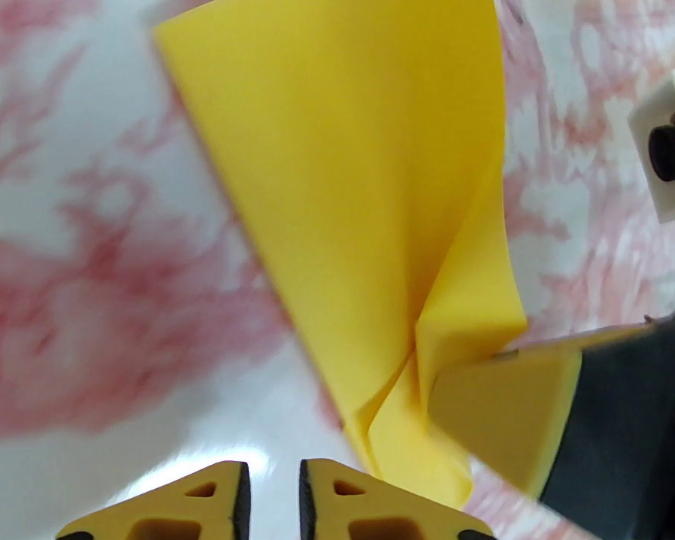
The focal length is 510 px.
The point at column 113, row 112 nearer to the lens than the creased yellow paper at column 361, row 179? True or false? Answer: True.
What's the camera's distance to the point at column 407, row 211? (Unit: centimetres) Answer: 12.8 cm.
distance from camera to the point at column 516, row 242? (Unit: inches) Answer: 6.8 in.
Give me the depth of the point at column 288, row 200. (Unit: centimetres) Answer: 10.7 cm.
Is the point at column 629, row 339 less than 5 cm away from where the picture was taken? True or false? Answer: False.
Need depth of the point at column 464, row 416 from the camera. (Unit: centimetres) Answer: 11.9 cm.
